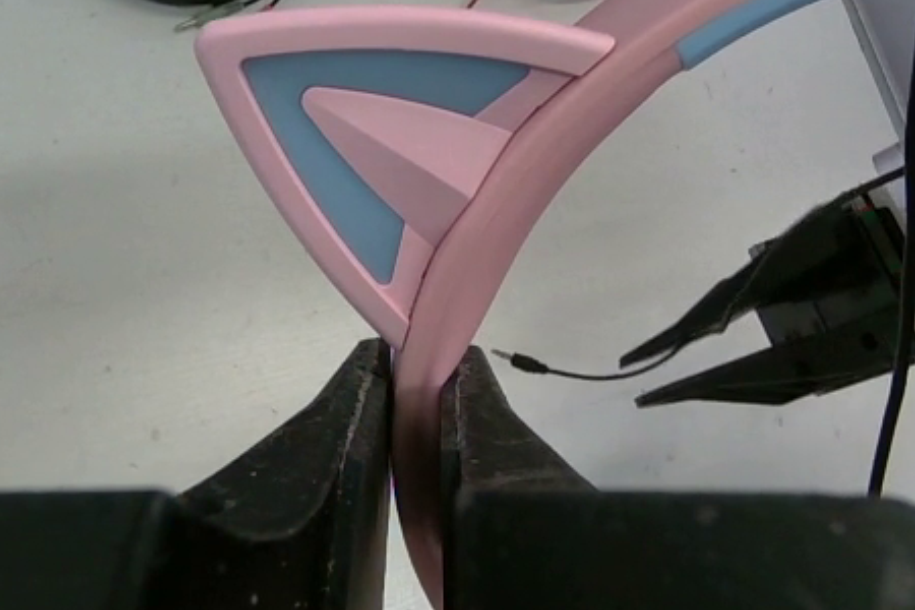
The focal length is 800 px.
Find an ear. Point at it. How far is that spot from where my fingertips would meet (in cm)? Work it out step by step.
Where the fingertips would meet: at (423, 362), depth ≈ 14.9 cm
Ear: at (371, 116), depth ≈ 10.7 cm
Forward = object depth − fingertip depth = 10.7 − 14.9 = -4.2 cm
Right of the fingertips ≈ -0.6 cm
Down from the fingertips ≈ -3.8 cm
Straight-line distance = √(forward² + right² + down²) = √((-4.2)² + (-0.6)² + (-3.8)²) = 5.7 cm
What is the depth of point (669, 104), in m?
0.626
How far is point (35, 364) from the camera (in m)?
0.431
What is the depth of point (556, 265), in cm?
55.4
